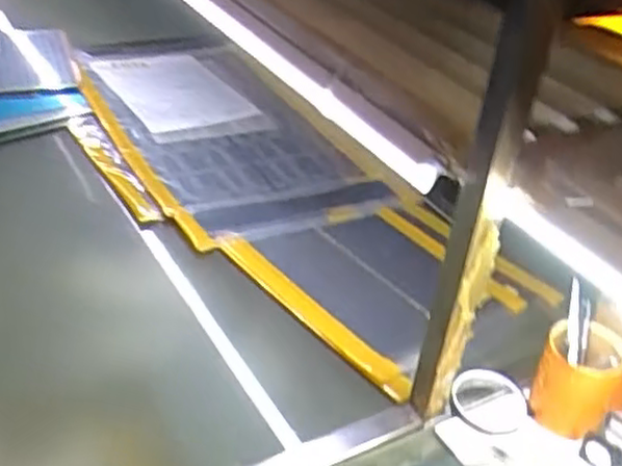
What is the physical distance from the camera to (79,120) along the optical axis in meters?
1.28

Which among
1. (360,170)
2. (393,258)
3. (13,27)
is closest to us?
(393,258)

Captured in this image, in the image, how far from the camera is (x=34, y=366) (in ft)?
2.88

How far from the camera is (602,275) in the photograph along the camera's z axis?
736 mm

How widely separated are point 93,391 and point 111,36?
102.6cm

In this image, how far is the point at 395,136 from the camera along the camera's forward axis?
2.511 feet

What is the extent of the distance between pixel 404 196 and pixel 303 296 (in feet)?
0.93

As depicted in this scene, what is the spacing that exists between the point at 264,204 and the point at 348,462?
18.04 inches

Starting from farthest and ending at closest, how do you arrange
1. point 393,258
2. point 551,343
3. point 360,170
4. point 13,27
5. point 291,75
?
point 13,27 > point 360,170 > point 393,258 > point 291,75 > point 551,343

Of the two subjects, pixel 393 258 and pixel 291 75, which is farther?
pixel 393 258

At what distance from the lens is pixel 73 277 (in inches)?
40.60

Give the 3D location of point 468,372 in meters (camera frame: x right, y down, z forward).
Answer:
(0.181, 0.161, 0.870)

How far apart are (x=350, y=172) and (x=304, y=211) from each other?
12.1 centimetres

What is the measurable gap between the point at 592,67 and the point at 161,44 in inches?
36.61

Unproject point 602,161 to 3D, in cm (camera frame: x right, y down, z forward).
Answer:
(28.8, -7.0, 74.7)

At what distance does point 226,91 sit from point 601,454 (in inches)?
34.98

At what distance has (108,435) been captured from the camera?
826 millimetres

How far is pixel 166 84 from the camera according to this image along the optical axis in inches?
55.06

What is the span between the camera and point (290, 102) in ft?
4.16

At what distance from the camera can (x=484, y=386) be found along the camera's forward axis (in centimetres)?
86.4

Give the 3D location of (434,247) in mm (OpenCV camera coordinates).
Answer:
(168, 19, 1036)

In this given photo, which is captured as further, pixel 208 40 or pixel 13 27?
pixel 13 27

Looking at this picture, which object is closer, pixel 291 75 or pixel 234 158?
pixel 291 75
